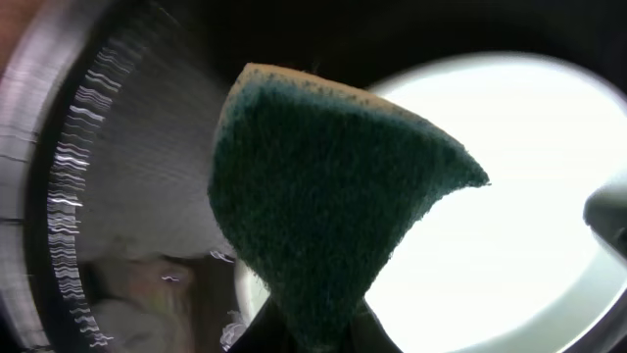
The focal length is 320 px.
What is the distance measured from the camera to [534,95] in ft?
0.442

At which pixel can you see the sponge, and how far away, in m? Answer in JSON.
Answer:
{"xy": [333, 197], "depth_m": 0.067}

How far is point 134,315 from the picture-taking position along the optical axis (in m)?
0.160

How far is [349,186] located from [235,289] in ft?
0.391

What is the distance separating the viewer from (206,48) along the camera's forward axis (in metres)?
0.114

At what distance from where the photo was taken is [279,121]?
6.3 centimetres

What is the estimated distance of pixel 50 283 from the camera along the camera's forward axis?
14.3 centimetres

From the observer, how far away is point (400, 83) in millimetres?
126

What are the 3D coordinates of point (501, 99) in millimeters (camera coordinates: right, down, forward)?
(79, -33, 134)

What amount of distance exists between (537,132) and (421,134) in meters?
0.106

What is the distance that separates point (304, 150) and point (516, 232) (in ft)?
0.493

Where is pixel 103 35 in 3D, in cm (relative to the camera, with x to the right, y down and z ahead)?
(-7.4, -4.9, 11.0)

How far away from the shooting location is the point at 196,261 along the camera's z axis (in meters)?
0.151

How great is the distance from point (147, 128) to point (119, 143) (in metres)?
0.013

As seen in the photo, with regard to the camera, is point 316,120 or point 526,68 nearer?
point 316,120

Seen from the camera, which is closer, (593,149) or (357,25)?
(357,25)

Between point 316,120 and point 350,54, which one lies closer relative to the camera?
point 316,120

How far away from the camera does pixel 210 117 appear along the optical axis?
0.407 feet

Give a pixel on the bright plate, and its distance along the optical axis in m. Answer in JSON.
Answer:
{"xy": [500, 197], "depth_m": 0.155}
